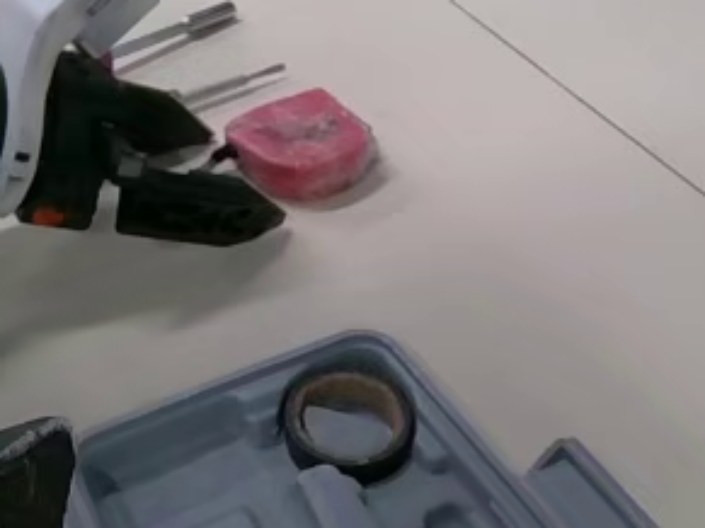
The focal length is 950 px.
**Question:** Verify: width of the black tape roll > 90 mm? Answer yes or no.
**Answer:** no

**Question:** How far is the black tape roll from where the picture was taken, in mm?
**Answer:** around 321 mm

